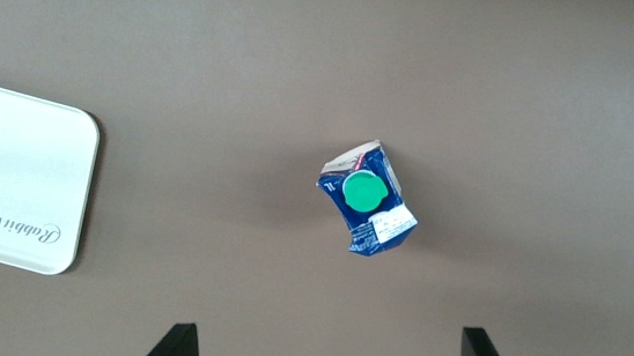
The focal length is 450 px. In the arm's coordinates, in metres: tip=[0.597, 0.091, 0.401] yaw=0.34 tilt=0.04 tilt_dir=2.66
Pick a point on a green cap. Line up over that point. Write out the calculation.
Green cap: pixel (365, 190)
Where the gripper would land: (356, 224)
Error right in the picture ≈ 0.007 m
Error up in the picture ≈ 0.029 m
Picture right, in the arm's axes = (cos(yaw), sin(yaw)) = (cos(0.34), sin(0.34)) = (0.943, 0.333)
Picture up, in the arm's axes = (-sin(yaw), cos(yaw)) = (-0.333, 0.943)
Move = error right * picture right + error up * picture up = 0.007 * (0.943, 0.333) + 0.029 * (-0.333, 0.943) = (-0.003, 0.030) m
Target = tip + move = (0.597, 0.091) + (-0.003, 0.030) = (0.594, 0.121) m
Distance to move = sqrt((-0.003)^2 + 0.030^2) = 0.030 m
Lined up to begin with (within 0.02 m)? 0.030 >= 0.02, so no
